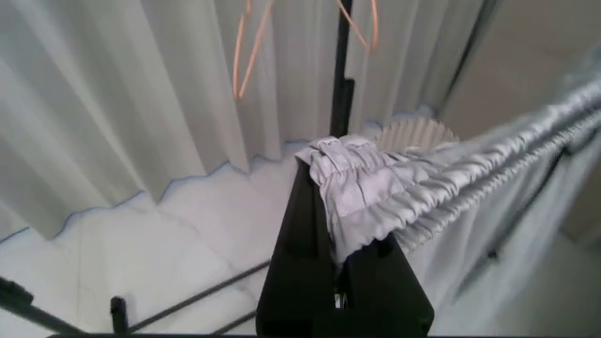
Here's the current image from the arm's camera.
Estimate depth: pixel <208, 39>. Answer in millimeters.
Roughly 1010 millimeters from the viewpoint.
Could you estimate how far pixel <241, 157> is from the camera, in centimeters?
I'd estimate 136.9 centimeters.
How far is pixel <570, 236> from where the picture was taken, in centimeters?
Roughly 119.6 centimeters.
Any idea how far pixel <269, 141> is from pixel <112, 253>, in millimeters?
It's about 784 millimeters.
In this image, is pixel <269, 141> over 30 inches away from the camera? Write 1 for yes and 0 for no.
1
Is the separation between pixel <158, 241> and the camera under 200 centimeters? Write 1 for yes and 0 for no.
1
